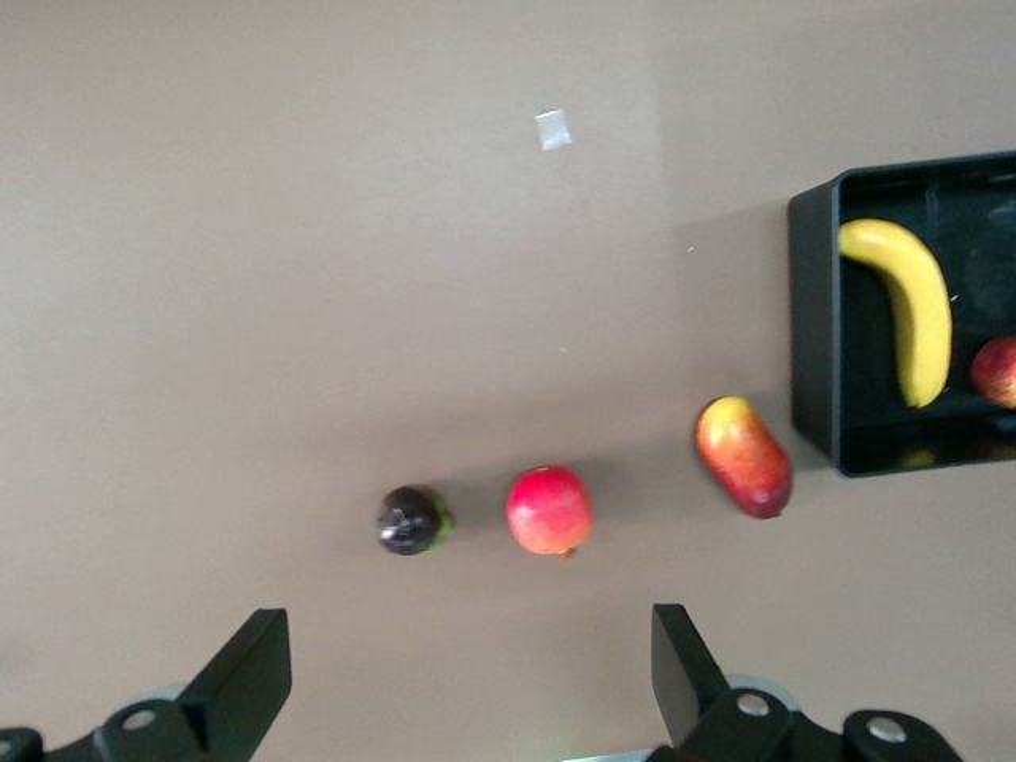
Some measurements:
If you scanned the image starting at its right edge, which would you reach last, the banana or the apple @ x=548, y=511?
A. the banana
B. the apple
B. the apple
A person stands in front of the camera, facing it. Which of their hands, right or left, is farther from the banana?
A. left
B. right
B. right
